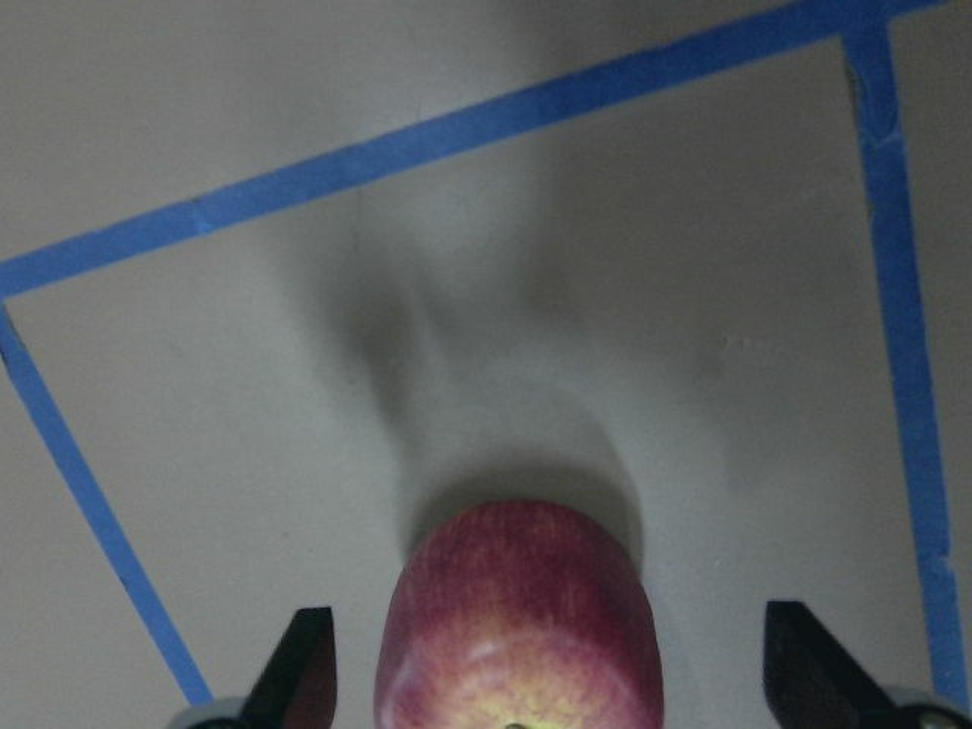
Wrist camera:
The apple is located 0.4 in from the end effector's fingertips.
